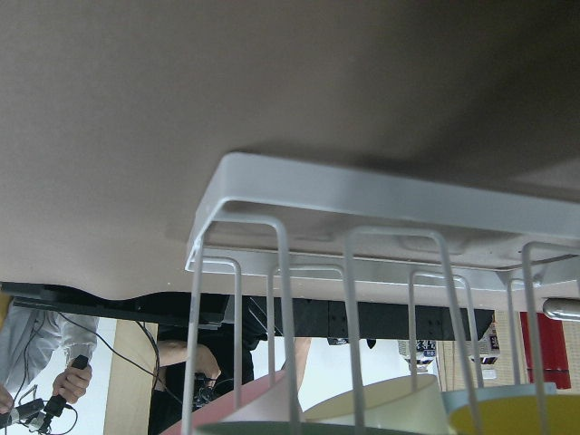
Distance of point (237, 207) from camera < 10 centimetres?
No.
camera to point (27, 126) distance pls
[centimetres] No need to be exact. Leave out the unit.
11
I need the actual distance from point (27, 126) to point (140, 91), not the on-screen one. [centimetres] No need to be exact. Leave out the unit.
4
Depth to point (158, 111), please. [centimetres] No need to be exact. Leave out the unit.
10
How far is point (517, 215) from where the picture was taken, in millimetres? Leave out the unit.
145
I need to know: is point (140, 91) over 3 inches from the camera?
Yes.
